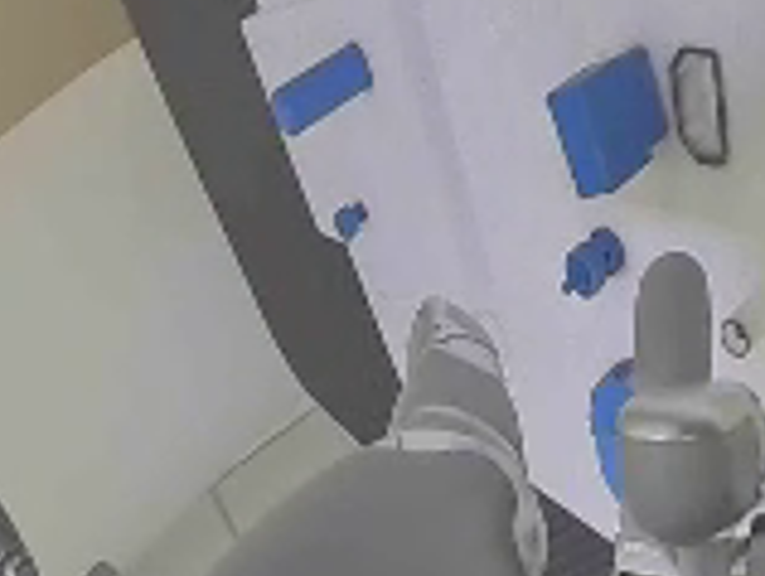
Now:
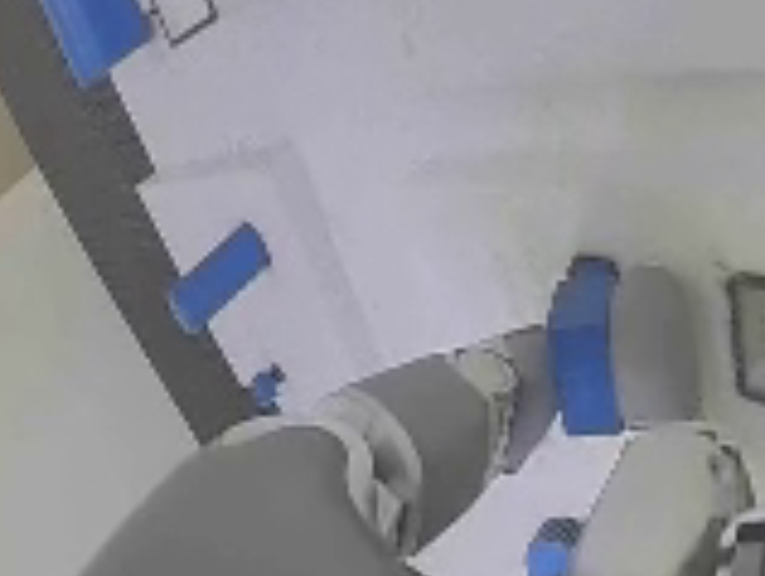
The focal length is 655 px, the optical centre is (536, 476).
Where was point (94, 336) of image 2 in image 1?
[166, 215]
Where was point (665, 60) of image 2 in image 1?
out of view
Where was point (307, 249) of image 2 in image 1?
[411, 68]
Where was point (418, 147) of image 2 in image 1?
out of view
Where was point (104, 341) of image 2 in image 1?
[175, 221]
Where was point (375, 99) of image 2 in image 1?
out of view
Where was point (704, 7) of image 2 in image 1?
out of view
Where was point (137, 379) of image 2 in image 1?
[205, 264]
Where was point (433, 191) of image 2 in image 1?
out of view
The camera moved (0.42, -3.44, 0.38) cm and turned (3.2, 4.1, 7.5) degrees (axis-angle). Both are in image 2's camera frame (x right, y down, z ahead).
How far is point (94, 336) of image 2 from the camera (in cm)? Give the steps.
In image 1: (166, 215)
Lens distortion: too large to triangulate
Estimated depth ≈ 132.7 cm
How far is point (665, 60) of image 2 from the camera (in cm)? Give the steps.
In image 1: out of view, so can't triangulate
Estimated depth ≈ 9.3 cm
